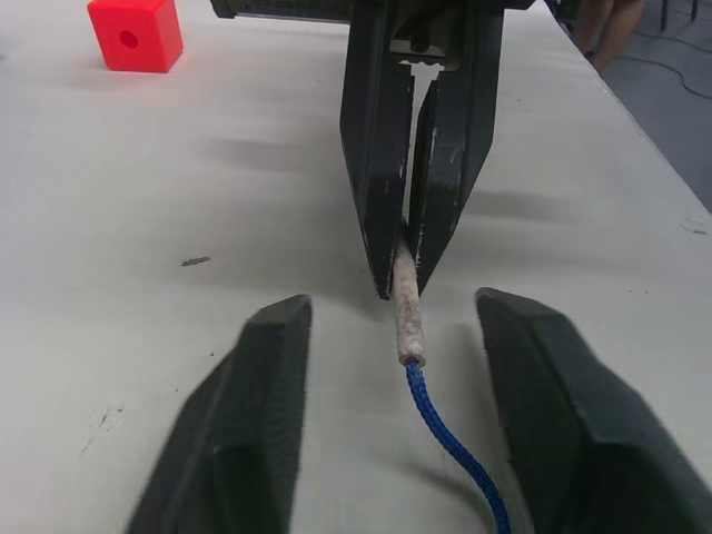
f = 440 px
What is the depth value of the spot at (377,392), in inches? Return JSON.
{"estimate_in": 3.9}
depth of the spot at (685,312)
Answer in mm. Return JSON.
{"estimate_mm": 119}
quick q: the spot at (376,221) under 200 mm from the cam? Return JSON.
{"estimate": true}
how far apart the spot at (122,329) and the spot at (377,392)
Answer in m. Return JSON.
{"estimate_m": 0.065}
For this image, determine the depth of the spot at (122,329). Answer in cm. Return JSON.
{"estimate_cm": 10.9}
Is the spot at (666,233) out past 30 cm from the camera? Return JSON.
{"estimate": false}
